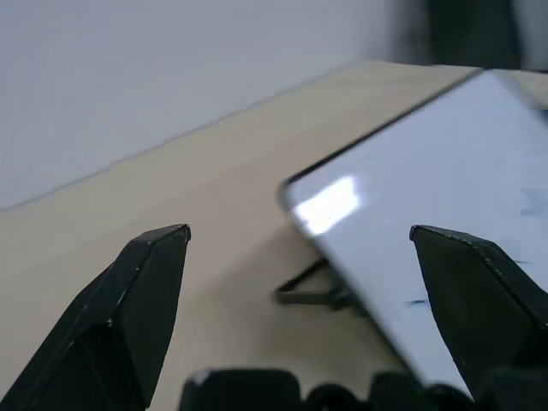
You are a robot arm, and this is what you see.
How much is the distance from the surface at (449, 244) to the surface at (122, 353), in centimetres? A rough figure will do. Approximately 8 centimetres.
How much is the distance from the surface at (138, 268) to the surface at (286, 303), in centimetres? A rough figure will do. Approximately 22 centimetres.
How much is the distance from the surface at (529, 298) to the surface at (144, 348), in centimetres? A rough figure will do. Approximately 7 centimetres.
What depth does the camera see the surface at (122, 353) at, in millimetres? Approximately 61 millimetres.
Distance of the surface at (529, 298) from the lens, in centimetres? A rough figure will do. Approximately 6 centimetres.
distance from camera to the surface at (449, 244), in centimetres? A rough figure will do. Approximately 8 centimetres.
